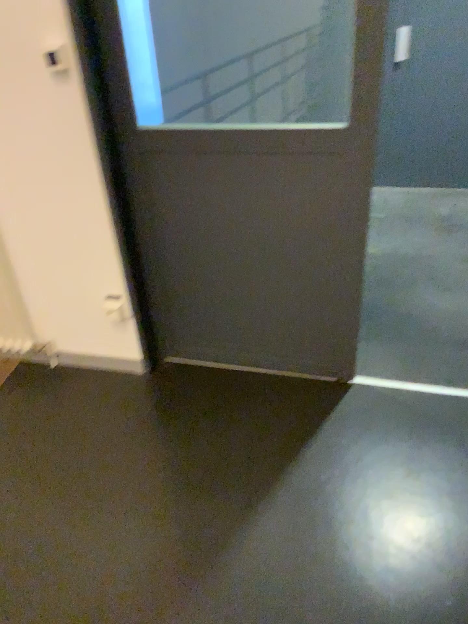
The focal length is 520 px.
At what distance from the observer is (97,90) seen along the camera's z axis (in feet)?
5.54

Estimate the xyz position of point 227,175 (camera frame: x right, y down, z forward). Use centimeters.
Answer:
(-2, -47, 185)

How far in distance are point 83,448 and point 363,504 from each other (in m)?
1.04

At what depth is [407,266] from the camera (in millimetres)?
2980

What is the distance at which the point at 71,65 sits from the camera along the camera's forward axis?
1.67 metres

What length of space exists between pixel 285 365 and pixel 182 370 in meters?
0.46

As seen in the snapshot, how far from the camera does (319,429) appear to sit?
1965mm

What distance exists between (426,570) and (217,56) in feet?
5.51

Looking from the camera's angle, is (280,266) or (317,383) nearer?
(280,266)

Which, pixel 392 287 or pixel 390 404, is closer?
pixel 390 404

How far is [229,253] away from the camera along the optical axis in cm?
203

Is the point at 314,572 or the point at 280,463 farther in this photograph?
the point at 280,463

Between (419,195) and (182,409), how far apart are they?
275 cm

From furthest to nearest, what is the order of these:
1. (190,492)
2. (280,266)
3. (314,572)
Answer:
(280,266), (190,492), (314,572)

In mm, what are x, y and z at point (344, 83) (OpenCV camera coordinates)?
(342, -686, 1592)

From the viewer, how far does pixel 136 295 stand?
7.04 feet

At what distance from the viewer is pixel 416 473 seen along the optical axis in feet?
5.79

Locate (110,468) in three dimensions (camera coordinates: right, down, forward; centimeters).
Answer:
(-45, 59, 187)

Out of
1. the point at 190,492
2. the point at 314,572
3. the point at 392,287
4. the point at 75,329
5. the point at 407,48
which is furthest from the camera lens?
the point at 407,48

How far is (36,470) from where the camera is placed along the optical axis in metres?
1.88

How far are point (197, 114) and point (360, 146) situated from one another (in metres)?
0.56

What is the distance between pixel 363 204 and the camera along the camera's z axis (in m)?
1.77

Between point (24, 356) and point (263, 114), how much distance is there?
1.58m
